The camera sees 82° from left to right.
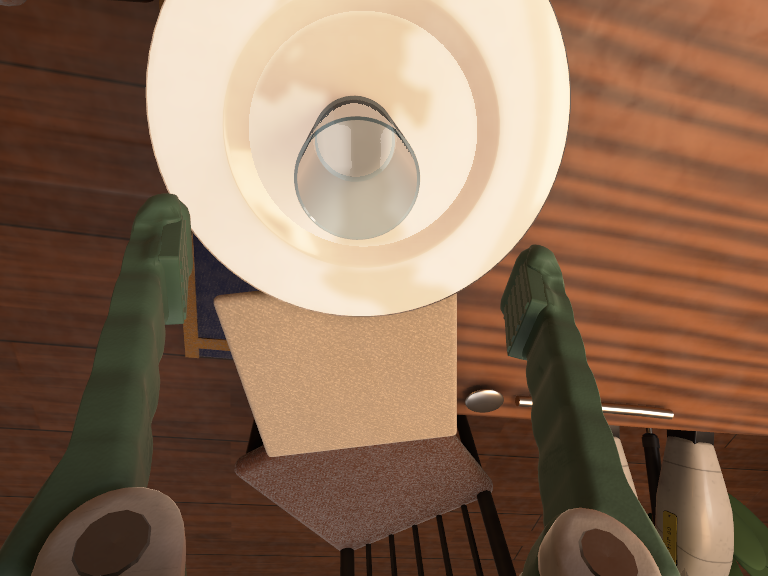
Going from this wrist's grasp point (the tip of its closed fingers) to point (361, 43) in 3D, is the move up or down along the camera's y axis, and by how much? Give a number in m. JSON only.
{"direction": "up", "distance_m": 0.152}

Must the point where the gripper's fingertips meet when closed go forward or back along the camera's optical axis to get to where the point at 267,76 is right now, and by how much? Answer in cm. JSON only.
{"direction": "forward", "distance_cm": 12.6}

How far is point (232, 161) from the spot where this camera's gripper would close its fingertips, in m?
0.195

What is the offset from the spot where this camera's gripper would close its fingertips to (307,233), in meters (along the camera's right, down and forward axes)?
(-0.053, -0.032, 0.188)

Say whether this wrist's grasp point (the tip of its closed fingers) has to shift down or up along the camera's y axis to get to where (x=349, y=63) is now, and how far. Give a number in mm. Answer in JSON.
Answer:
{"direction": "up", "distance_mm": 142}

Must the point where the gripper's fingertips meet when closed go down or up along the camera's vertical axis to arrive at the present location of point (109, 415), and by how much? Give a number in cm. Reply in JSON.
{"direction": "down", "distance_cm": 3.6}

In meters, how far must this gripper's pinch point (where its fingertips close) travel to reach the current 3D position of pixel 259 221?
0.196

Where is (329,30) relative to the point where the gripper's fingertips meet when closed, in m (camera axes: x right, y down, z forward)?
(-0.026, -0.158, 0.115)

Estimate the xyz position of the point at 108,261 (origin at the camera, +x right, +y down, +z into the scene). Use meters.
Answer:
(-0.750, -0.072, 1.193)

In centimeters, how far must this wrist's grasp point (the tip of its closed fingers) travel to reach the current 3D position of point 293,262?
20.2

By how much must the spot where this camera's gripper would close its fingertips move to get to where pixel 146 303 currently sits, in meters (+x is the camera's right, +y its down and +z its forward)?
(-0.050, 0.017, -0.064)

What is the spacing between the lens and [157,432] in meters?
1.550

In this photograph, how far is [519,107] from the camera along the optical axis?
315mm

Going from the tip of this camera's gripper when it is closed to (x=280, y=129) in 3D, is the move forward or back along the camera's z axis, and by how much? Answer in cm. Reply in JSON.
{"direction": "forward", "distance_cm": 14.5}

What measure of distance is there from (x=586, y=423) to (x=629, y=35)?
0.321 meters

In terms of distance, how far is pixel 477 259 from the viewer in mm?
377

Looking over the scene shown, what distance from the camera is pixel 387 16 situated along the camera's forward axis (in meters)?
0.288

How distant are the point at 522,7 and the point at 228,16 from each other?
18.6cm

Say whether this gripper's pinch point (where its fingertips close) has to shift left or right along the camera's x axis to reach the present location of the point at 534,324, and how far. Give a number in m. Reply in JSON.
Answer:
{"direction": "right", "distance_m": 0.061}

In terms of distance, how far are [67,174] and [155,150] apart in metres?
0.986
